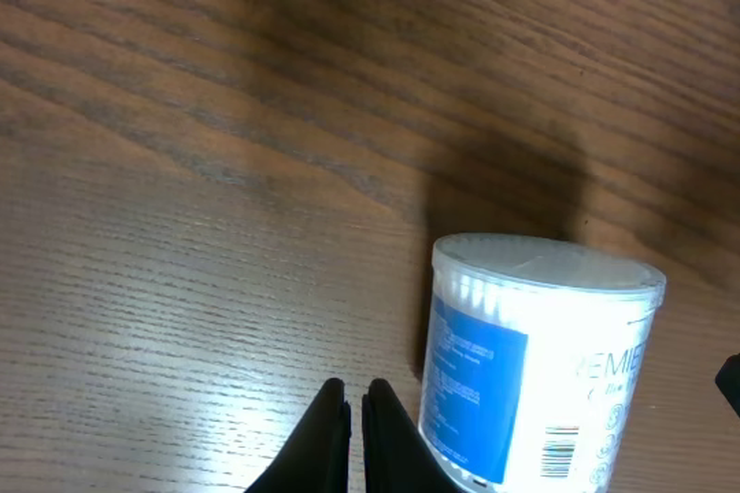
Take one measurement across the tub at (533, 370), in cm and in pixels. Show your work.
Actual size ~ 7.5 cm
Opposite edges: (427, 358), (637, 374)
Apparent size = sqrt((637 - 427)**2 + (374 - 358)**2) = 211 px
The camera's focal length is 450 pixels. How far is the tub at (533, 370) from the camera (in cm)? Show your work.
Depth = focal length * actual size / apparent size = 450 * 7.5 / 211 = 16.0 cm
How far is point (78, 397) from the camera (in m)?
0.18
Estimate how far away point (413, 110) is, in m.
0.19
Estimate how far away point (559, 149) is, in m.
0.20
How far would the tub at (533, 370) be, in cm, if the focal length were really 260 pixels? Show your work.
Depth = focal length * actual size / apparent size = 260 * 7.5 / 211 = 9.2 cm
